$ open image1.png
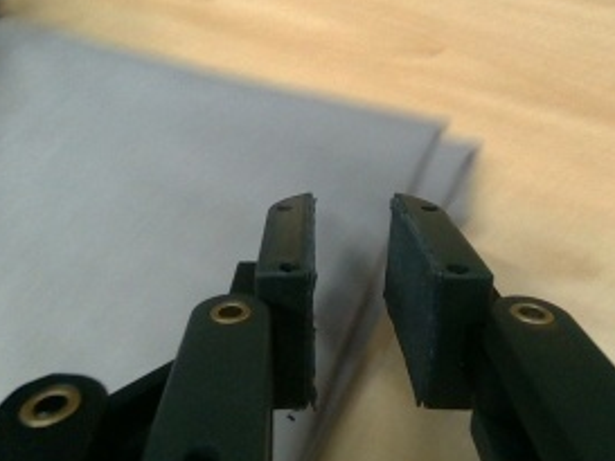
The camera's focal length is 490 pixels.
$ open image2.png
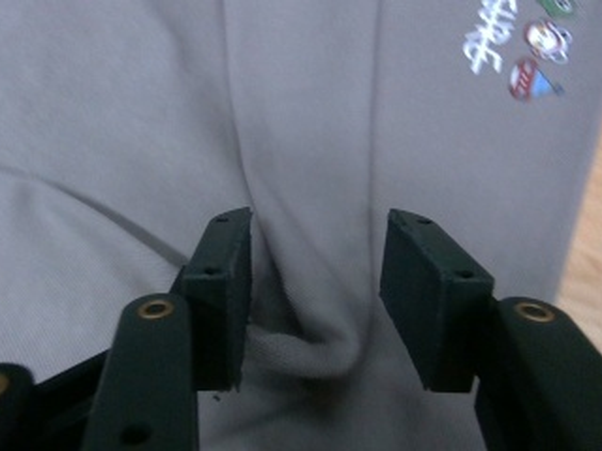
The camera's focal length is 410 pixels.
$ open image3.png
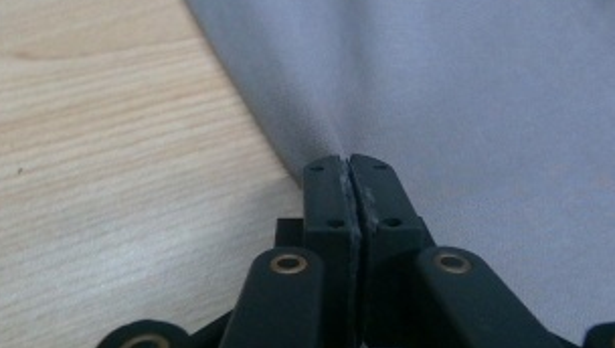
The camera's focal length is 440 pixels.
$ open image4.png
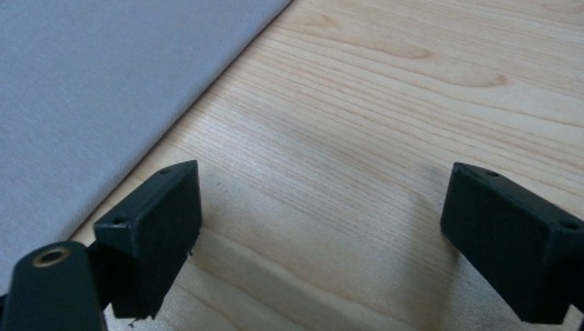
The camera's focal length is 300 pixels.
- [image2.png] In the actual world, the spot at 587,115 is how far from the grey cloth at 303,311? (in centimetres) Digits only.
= 13.4
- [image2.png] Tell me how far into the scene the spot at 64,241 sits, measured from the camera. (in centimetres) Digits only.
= 9.7
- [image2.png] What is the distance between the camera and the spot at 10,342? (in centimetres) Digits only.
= 8.7
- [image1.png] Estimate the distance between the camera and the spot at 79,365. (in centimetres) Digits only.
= 10.9
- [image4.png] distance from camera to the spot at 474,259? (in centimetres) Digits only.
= 7.7
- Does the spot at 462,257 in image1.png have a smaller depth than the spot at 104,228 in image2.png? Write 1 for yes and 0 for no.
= 1
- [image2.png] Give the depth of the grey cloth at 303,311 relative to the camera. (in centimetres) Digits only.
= 9.4
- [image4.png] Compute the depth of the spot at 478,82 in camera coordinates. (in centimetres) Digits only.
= 12.9
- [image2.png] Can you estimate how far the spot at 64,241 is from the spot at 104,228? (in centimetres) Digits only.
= 1.0
